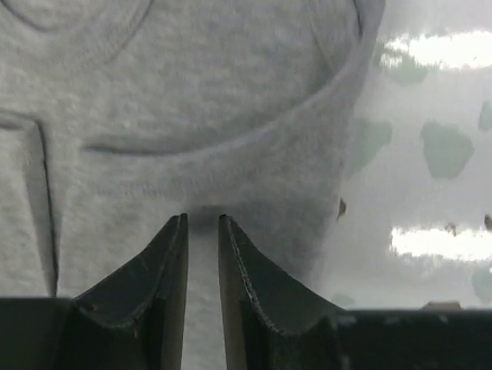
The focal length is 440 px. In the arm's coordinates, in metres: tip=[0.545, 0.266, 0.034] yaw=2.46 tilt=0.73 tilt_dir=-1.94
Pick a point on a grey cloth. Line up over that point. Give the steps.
Grey cloth: at (73, 71)
Going straight down, the gripper lands at: (210, 216)
Offset right in the picture: about -0.053 m
Offset up in the picture: about 0.052 m
Picture right, in the arm's axes = (cos(yaw), sin(yaw)) = (cos(2.46), sin(2.46)) = (-0.777, 0.630)
Picture up, in the arm's axes = (-sin(yaw), cos(yaw)) = (-0.630, -0.777)
Move = offset right * picture right + offset up * picture up = -0.053 * (-0.777, 0.630) + 0.052 * (-0.630, -0.777) = (0.008, -0.074) m
New position = tip + move = (0.545, 0.266) + (0.008, -0.074) = (0.553, 0.192) m
Distance to move = sqrt(0.008^2 + (-0.074)^2) = 0.074 m
Lined up already (within 0.02 m)? 0.074 >= 0.02, so no
